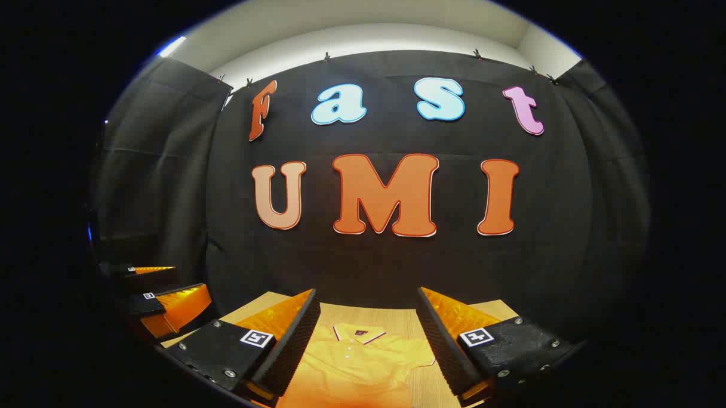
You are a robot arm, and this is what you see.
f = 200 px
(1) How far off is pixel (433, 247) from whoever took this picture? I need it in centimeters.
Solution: roughly 62.4 cm
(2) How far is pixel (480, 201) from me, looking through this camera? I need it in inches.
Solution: roughly 22.9 in
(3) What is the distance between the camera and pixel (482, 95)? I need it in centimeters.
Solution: roughly 55.8 cm
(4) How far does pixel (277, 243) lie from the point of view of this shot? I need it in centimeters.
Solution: roughly 73.5 cm
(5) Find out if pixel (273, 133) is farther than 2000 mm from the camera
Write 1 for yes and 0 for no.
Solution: 0
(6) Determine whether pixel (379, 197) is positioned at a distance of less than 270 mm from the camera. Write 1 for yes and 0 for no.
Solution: 0
